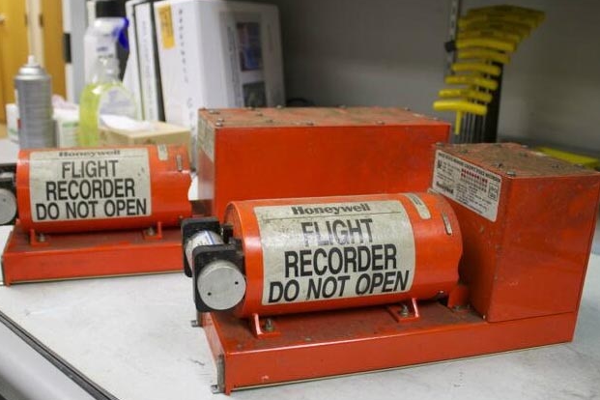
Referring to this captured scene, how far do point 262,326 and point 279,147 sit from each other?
1.14 ft

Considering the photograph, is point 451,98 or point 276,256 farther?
point 451,98

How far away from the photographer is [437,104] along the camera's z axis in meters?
1.16

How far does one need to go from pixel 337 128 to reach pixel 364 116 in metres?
0.12

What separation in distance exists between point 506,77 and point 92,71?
1015mm

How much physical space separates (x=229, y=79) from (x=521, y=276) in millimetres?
947

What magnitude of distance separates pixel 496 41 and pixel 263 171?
0.49 meters

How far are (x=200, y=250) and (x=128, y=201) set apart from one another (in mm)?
318

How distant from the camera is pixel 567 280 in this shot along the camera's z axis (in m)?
0.71

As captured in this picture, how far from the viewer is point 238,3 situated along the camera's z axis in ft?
4.83

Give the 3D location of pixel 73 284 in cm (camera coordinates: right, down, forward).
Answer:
(-31, 12, 84)

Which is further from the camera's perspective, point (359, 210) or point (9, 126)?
point (9, 126)

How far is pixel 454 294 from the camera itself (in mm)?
717

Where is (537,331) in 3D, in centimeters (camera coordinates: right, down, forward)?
(28, 15, 72)

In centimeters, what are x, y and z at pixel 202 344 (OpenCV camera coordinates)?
(-11, 16, 69)

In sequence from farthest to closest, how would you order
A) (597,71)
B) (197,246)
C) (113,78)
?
1. (113,78)
2. (597,71)
3. (197,246)

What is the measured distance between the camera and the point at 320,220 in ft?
2.12

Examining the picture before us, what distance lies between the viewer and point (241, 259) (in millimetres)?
610

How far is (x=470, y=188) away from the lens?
71cm

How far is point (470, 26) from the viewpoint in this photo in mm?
1146

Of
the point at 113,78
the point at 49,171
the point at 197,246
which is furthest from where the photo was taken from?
the point at 113,78

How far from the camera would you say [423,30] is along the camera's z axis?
1.48 m
